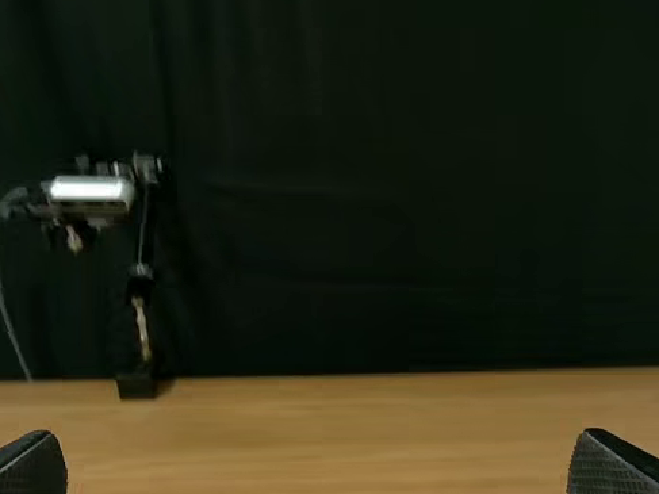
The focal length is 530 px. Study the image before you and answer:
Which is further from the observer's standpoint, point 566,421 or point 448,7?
point 448,7

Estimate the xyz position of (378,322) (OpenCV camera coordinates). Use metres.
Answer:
(0.069, 0.109, 0.754)

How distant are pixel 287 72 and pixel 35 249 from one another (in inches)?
16.49

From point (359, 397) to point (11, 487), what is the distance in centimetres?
58.2

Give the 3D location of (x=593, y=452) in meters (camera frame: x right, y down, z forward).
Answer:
(0.044, 0.034, 0.086)

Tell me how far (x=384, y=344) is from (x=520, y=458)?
0.274 meters

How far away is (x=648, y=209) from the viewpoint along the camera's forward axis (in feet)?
2.328

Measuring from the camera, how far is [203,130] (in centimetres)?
68.3

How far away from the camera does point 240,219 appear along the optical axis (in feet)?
2.350

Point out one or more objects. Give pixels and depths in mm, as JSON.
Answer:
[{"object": "dark curtain", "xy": [430, 160], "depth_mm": 696}]

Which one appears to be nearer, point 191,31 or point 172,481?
point 172,481

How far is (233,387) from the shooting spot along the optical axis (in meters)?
0.660

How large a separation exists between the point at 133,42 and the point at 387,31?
0.313 m

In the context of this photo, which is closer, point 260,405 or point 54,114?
point 260,405

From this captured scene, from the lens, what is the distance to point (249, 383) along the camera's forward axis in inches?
26.37

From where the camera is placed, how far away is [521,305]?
0.745m

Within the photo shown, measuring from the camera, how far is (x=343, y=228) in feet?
2.365

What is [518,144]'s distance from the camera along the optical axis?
691 millimetres
